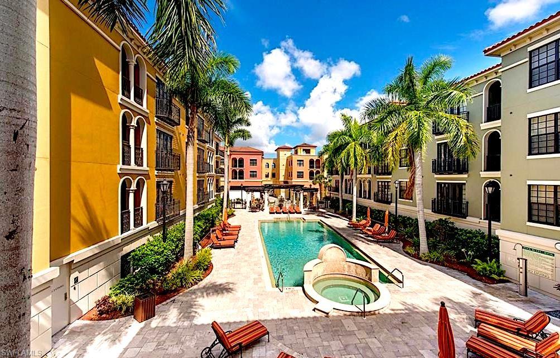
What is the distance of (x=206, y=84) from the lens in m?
13.5

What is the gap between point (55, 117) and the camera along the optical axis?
7500mm

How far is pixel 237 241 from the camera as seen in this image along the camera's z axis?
19250 millimetres

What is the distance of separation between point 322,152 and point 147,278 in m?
28.5

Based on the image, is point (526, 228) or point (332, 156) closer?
point (526, 228)

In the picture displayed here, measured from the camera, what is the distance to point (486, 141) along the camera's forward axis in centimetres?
1620

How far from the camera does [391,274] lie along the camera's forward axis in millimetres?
12273

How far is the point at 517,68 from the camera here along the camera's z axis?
37.9ft

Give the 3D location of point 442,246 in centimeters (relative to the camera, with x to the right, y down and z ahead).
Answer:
(1047, 432, 1573)

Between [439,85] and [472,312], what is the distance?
1232 cm

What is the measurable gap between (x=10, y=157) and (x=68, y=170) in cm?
734

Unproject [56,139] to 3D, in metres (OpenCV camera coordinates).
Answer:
(-6.96, -1.23, 7.57)

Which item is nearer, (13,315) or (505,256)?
(13,315)

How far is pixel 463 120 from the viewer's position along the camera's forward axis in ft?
45.2

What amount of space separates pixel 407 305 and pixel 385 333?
7.67ft

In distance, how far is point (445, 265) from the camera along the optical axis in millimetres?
13672

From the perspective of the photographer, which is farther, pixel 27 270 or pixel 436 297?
pixel 436 297

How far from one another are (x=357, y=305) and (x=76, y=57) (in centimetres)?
1346

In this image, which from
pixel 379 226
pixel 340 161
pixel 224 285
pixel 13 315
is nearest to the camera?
pixel 13 315

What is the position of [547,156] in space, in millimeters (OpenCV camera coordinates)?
(11490, -958, 10461)

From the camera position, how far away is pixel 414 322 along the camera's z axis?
324 inches

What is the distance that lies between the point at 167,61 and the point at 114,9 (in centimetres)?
179

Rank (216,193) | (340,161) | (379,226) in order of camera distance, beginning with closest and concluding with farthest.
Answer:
(379,226), (340,161), (216,193)
